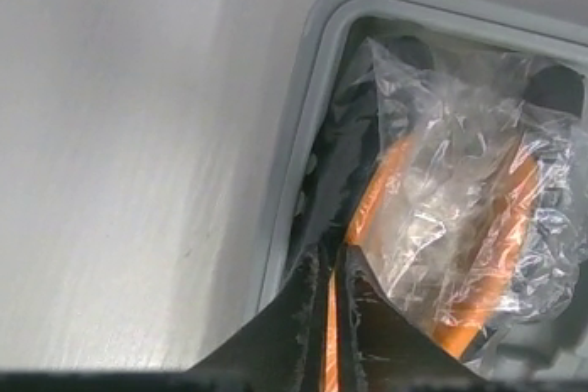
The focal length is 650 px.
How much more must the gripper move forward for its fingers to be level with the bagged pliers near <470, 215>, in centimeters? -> approximately 0.6 cm
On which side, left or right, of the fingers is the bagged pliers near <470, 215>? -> right
